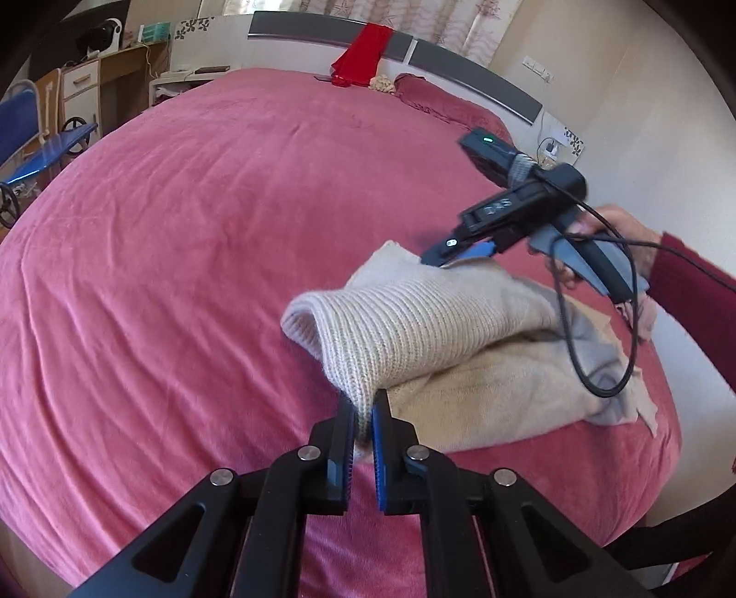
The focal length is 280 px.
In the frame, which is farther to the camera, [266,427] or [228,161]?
[228,161]

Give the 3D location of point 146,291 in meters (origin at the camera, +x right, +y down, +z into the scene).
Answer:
(-0.198, -0.025, 0.204)

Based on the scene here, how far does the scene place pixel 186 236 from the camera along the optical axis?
0.25 metres

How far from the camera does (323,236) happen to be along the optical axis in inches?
12.11

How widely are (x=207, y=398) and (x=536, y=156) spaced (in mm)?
2321

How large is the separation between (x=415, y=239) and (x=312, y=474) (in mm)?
333

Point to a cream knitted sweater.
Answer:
(460, 350)

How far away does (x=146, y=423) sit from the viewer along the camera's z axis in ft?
0.49

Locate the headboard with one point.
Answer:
(474,69)

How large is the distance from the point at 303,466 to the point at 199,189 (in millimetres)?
371

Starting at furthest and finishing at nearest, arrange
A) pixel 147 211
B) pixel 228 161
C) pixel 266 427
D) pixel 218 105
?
pixel 218 105, pixel 228 161, pixel 147 211, pixel 266 427

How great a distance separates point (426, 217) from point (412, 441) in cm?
37.8

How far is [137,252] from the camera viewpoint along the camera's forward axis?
222mm

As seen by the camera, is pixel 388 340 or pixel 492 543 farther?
pixel 388 340

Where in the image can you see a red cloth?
[364,55]

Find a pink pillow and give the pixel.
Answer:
[437, 104]

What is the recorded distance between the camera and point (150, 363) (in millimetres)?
174

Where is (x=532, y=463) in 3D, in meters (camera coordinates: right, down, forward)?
(0.170, 0.144, 0.218)

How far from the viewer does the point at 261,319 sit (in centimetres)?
22.7

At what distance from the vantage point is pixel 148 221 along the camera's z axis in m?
0.25

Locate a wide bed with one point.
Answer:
(193, 239)

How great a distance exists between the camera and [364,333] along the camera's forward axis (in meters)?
0.12
